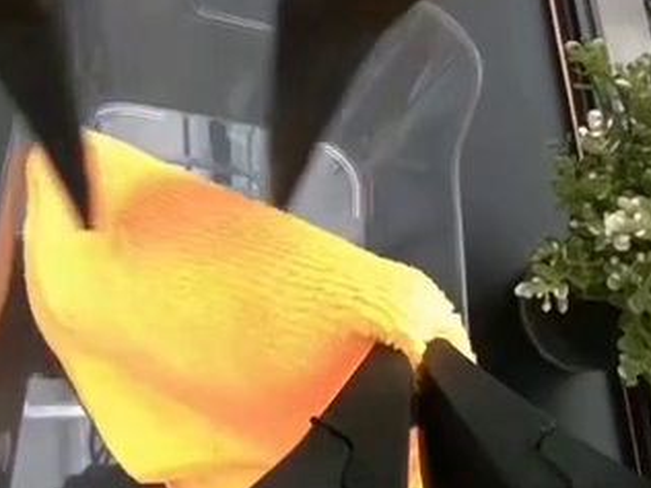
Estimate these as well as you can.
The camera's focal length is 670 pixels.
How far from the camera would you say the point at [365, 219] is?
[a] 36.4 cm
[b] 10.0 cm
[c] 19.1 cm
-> a
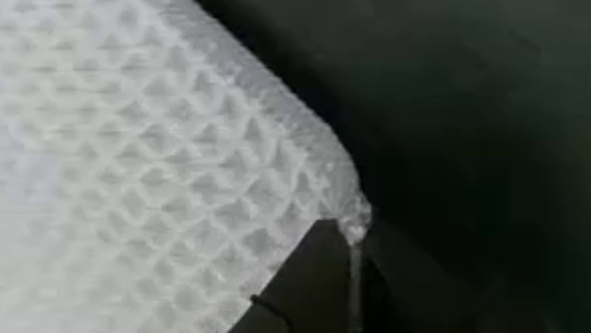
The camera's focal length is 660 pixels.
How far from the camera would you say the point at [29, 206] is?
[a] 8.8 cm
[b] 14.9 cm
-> b
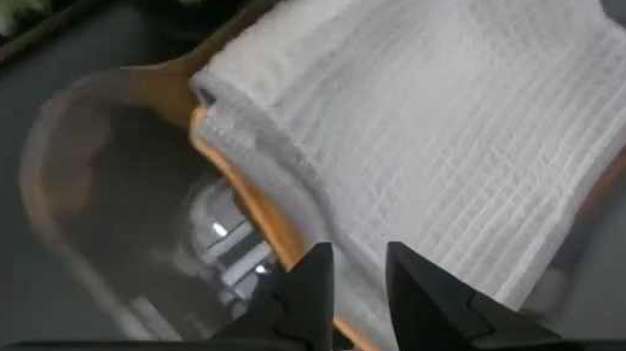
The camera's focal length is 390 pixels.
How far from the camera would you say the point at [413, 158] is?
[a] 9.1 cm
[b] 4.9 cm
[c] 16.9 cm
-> c
